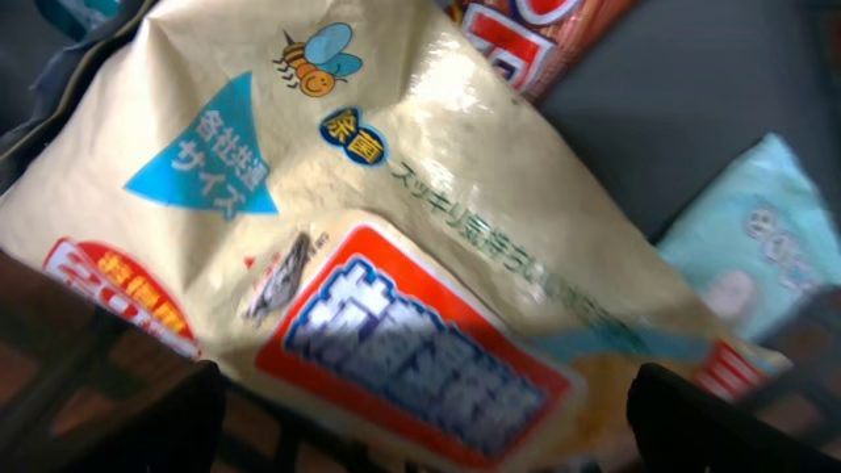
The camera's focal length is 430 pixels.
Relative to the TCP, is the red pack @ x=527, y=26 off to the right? Yep
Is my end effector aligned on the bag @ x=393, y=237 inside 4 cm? Yep
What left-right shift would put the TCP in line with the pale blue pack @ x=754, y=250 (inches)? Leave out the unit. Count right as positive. +5.7
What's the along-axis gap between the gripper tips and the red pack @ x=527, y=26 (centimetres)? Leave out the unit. 7.9
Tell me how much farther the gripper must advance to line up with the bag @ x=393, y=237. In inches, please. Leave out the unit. 0.9
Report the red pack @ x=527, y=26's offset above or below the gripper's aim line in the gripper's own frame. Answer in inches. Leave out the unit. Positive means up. +2.9
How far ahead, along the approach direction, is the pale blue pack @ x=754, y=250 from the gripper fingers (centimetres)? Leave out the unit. 9.3
